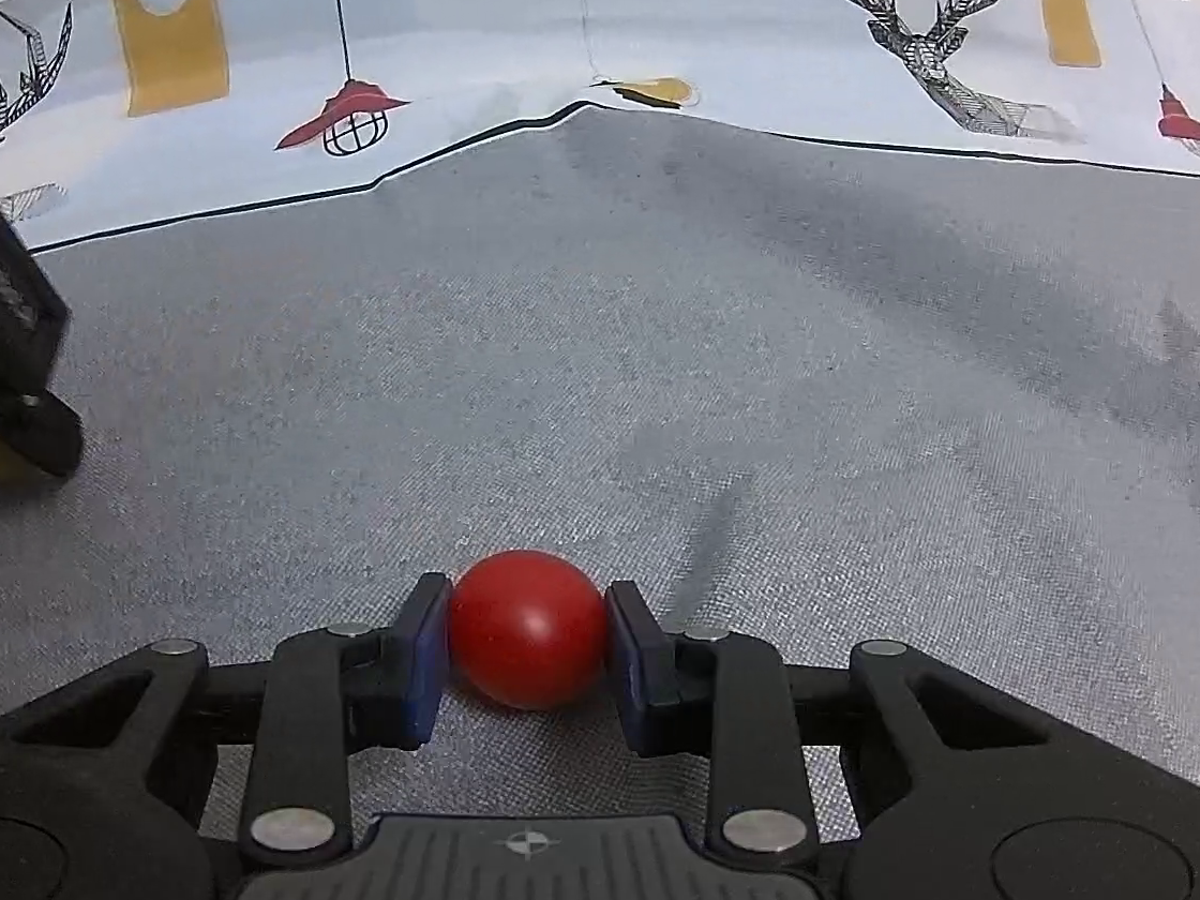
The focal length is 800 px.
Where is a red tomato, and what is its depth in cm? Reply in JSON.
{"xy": [528, 626], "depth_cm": 12.4}
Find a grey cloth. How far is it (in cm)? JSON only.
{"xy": [1059, 428], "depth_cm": 19.5}
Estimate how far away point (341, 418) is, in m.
0.207
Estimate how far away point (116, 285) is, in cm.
26.6
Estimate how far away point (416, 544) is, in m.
0.175
